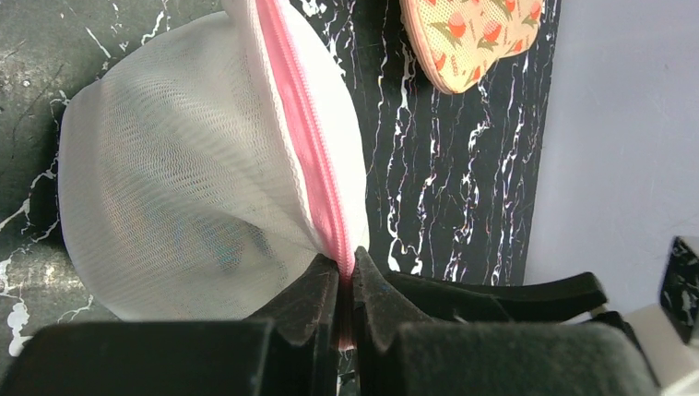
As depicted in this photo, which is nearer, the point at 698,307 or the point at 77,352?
the point at 77,352

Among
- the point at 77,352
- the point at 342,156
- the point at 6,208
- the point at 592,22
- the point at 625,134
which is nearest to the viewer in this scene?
the point at 77,352

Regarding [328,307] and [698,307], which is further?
[698,307]

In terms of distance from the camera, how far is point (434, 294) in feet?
0.76

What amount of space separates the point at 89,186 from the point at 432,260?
0.38 metres

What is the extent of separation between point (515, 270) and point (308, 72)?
632 millimetres

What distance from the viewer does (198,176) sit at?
0.14 metres

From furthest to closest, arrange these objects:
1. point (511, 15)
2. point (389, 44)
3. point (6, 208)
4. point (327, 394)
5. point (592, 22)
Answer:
point (592, 22)
point (511, 15)
point (389, 44)
point (6, 208)
point (327, 394)

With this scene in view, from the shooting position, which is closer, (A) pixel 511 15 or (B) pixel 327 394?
(B) pixel 327 394

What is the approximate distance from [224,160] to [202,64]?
0.04m

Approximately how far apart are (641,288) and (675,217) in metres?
0.12

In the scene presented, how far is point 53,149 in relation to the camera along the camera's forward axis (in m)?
0.21

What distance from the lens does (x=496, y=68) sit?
543 mm

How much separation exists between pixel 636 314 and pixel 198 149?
0.23 metres

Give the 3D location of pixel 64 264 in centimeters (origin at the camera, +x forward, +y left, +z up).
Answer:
(21.3, 15.4, -3.6)

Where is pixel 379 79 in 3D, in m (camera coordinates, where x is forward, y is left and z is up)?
(0.377, -0.028, 0.111)

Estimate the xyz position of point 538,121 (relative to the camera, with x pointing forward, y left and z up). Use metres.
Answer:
(0.666, -0.316, 0.128)

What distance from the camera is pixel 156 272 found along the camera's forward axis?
16.1 centimetres

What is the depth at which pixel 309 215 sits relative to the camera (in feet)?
0.38

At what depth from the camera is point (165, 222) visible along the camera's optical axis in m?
0.15

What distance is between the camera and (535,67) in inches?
24.98

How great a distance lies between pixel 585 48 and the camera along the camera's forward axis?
704 millimetres

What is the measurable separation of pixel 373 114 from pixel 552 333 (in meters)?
0.35
